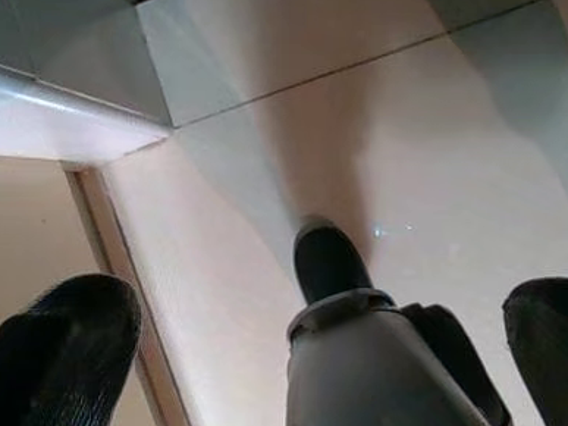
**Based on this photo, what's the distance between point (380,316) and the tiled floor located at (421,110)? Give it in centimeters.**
38.2

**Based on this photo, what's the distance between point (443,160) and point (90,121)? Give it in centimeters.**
34.5

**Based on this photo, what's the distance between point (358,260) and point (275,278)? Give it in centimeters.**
9.2

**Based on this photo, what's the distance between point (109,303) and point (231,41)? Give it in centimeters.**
55.8

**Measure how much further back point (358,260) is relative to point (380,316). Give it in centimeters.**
35.3

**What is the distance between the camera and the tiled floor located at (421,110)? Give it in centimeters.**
60.3

